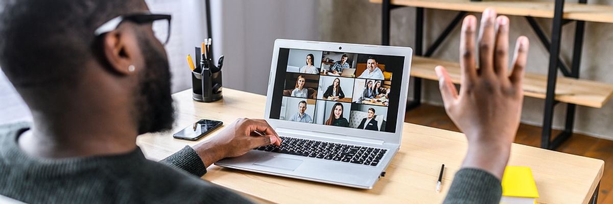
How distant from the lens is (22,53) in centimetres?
61

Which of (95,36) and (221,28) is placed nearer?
(95,36)

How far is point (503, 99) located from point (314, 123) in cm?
71

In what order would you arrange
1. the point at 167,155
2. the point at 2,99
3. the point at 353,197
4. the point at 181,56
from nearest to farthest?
the point at 353,197 < the point at 167,155 < the point at 2,99 < the point at 181,56

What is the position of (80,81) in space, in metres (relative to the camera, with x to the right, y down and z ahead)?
(-0.25, -0.02, 0.63)

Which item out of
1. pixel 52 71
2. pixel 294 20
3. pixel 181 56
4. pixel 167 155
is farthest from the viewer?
pixel 294 20

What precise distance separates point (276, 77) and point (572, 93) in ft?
5.77

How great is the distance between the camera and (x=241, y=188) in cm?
114

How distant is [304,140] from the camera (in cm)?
137

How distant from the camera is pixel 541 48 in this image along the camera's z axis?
3.08 metres

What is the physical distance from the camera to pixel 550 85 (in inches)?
103

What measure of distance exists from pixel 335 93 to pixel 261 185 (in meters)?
0.34

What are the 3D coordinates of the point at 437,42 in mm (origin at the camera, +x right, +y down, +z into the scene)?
(765, -347, 3363)

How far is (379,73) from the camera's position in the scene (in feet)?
4.54

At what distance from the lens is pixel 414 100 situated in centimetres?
361

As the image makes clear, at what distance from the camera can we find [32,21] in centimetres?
60

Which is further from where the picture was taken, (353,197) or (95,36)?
(353,197)

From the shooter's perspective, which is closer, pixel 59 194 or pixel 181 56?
pixel 59 194

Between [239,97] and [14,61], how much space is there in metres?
1.15

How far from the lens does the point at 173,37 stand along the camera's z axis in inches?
109

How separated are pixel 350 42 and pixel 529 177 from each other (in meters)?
2.71

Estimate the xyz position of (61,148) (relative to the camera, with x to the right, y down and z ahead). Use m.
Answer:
(-0.28, 0.05, 0.67)

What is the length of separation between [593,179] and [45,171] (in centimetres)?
102
